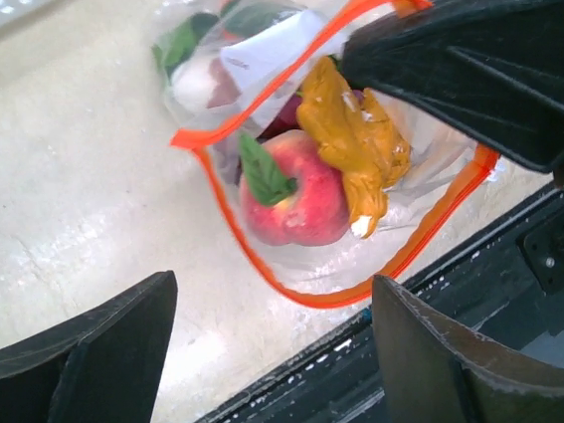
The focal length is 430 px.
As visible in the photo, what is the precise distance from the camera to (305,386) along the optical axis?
39.5 cm

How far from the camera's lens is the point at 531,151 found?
142mm

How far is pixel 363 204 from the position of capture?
218 mm

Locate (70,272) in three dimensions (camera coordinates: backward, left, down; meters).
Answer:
(-0.357, 0.174, 0.050)

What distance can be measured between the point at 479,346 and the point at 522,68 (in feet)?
0.306

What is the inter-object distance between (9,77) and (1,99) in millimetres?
18

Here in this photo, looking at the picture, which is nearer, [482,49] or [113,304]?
[113,304]

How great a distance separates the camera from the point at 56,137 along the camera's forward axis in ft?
1.146

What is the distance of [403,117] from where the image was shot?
233 mm

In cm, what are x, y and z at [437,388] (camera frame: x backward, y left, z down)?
(-8.1, -3.0, 3.4)

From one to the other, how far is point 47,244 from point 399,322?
1.079 feet

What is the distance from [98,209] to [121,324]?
0.283 meters

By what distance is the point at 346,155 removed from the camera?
0.691 ft

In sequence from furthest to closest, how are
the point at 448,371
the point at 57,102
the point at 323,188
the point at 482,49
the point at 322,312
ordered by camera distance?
the point at 322,312 > the point at 57,102 > the point at 323,188 > the point at 482,49 > the point at 448,371

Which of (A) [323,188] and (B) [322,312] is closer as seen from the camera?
(A) [323,188]

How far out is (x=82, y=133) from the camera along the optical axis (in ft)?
1.157

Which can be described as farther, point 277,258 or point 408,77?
point 277,258

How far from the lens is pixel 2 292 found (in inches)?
13.72

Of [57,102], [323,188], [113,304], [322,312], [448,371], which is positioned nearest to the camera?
[448,371]

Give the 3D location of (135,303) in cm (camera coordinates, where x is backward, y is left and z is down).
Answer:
(-11.0, 3.7, 2.3)

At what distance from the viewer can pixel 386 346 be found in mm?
122

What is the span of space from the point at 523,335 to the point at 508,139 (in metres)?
0.364

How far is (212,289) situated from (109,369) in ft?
0.940
